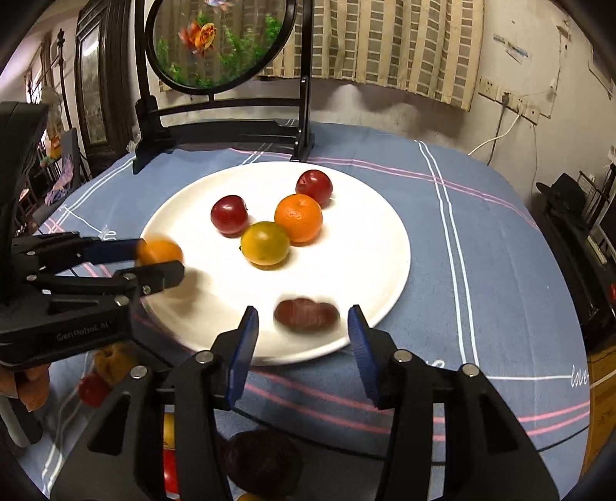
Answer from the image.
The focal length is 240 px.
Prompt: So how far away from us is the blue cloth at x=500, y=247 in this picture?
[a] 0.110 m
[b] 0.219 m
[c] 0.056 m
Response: b

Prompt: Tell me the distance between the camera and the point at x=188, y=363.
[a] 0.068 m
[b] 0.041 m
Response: a

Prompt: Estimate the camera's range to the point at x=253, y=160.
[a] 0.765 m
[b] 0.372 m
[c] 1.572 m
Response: b

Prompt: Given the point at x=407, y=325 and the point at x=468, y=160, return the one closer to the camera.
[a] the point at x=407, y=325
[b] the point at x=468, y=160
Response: a

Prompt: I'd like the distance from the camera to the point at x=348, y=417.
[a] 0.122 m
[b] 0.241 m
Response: a

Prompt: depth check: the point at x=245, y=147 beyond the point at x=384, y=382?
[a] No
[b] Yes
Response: b

